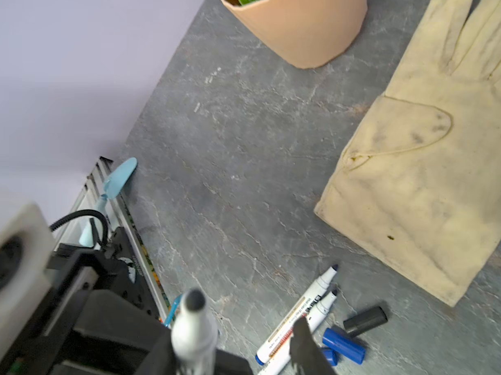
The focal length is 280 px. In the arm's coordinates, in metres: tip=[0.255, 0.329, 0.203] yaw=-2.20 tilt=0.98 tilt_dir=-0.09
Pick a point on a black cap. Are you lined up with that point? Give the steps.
Black cap: pixel (371, 318)
Spot straight below the gripper: (364, 314)
Error right in the picture ≈ 0.005 m
Error up in the picture ≈ -0.004 m
Picture right, in the arm's axes = (cos(yaw), sin(yaw)) = (cos(-2.20), sin(-2.20)) = (-0.589, -0.808)
Picture up, in the arm's axes = (-sin(yaw), cos(yaw)) = (0.808, -0.589)
Move = error right · picture right + error up · picture up = 0.005 · (-0.589, -0.808) + (-0.004) · (0.808, -0.589) = (-0.006, -0.002) m
Goal = tip + move = (0.255, 0.329) + (-0.006, -0.002) = (0.249, 0.327) m
Length of the move = √((-0.006)² + (-0.002)²) = 0.006 m
Lined up (within 0.02 m)? 0.006 < 0.02, so yes
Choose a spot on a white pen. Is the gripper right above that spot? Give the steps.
White pen: pixel (320, 286)
Spot straight below the gripper: (364, 314)
Error right in the picture ≈ -0.037 m
Error up in the picture ≈ 0.022 m
Picture right, in the arm's axes = (cos(yaw), sin(yaw)) = (cos(-2.20), sin(-2.20)) = (-0.589, -0.808)
Picture up, in the arm's axes = (-sin(yaw), cos(yaw)) = (0.808, -0.589)
Move = error right · picture right + error up · picture up = -0.037 · (-0.589, -0.808) + 0.022 · (0.808, -0.589) = (0.040, 0.017) m
Goal = tip + move = (0.255, 0.329) + (0.040, 0.017) = (0.295, 0.346) m
Length of the move = √(0.040² + 0.017²) = 0.043 m
Lined up (within 0.02 m)? 0.043 ≥ 0.02, so no
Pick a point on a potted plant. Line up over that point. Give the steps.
Potted plant: pixel (298, 0)
Spot straight below the gripper: (364, 314)
Error right in the picture ≈ 0.002 m
Error up in the picture ≈ 0.242 m
Picture right, in the arm's axes = (cos(yaw), sin(yaw)) = (cos(-2.20), sin(-2.20)) = (-0.589, -0.808)
Picture up, in the arm's axes = (-sin(yaw), cos(yaw)) = (0.808, -0.589)
Move = error right · picture right + error up · picture up = 0.002 · (-0.589, -0.808) + 0.242 · (0.808, -0.589) = (0.194, -0.144) m
Goal = tip + move = (0.255, 0.329) + (0.194, -0.144) = (0.449, 0.185) m
Length of the move = √(0.194² + (-0.144)²) = 0.242 m
Lined up before the move (within 0.02 m)? 0.242 ≥ 0.02, so no
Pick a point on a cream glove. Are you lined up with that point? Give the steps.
Cream glove: pixel (456, 141)
Spot straight below the gripper: (364, 314)
Error right in the picture ≈ 0.089 m
Error up in the picture ≈ 0.126 m
Picture right, in the arm's axes = (cos(yaw), sin(yaw)) = (cos(-2.20), sin(-2.20)) = (-0.589, -0.808)
Picture up, in the arm's axes = (-sin(yaw), cos(yaw)) = (0.808, -0.589)
Move = error right · picture right + error up · picture up = 0.089 · (-0.589, -0.808) + 0.126 · (0.808, -0.589) = (0.049, -0.146) m
Goal = tip + move = (0.255, 0.329) + (0.049, -0.146) = (0.304, 0.183) m
Length of the move = √(0.049² + (-0.146)²) = 0.154 m
Lined up (within 0.02 m)? 0.154 ≥ 0.02, so no
